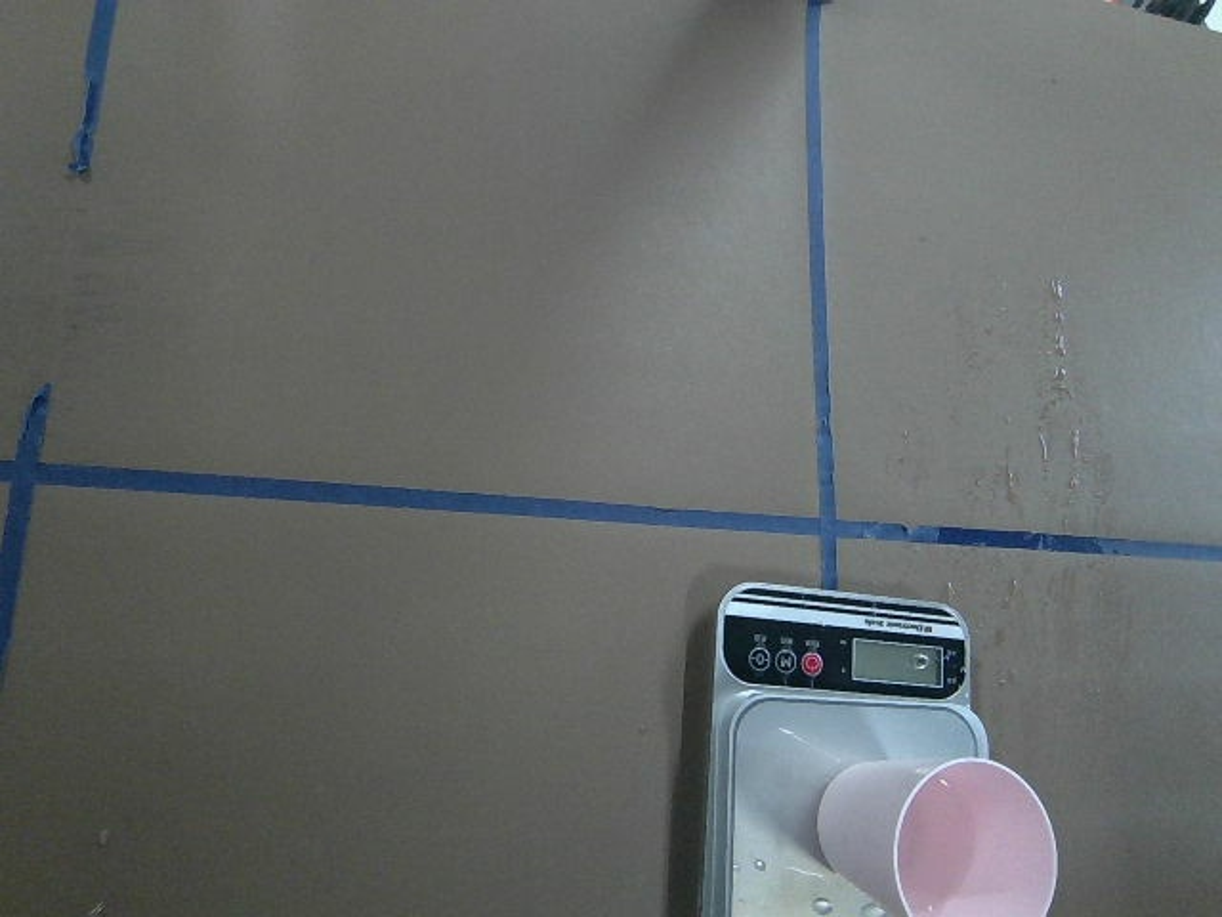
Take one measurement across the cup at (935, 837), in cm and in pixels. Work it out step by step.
True size ≈ 10.0 cm
Edges: (820, 837), (1053, 837)
Size in pixels = 1053 - 820 = 233 px
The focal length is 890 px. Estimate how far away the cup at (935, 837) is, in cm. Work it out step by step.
Distance = focal length × true size / size in pixels = 890 × 10.0 / 233 = 38.2 cm
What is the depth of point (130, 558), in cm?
40.4
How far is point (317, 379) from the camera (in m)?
0.441
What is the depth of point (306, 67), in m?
0.472
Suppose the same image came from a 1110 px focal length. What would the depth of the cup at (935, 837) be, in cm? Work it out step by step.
Distance = focal length × true size / size in pixels = 1110 × 10.0 / 233 = 47.6 cm
